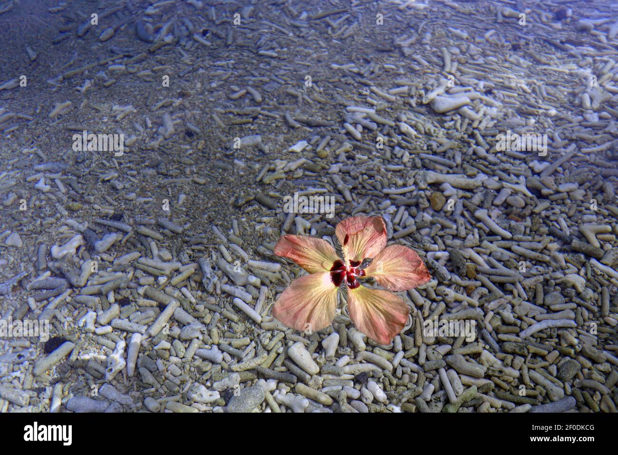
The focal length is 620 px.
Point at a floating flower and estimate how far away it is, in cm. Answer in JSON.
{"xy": [348, 271], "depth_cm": 38.0}
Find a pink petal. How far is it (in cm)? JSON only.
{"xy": [398, 269], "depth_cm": 37.8}
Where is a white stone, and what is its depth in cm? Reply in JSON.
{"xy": [115, 361], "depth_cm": 37.7}
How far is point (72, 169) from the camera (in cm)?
50.0
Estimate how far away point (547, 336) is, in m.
0.388
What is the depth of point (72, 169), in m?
0.500
